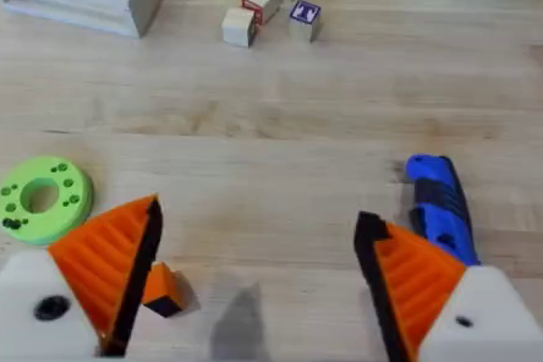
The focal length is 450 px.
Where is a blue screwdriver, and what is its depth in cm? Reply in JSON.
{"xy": [442, 203], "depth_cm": 40.3}
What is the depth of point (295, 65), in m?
0.510
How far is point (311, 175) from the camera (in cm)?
45.6
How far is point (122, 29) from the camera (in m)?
0.525
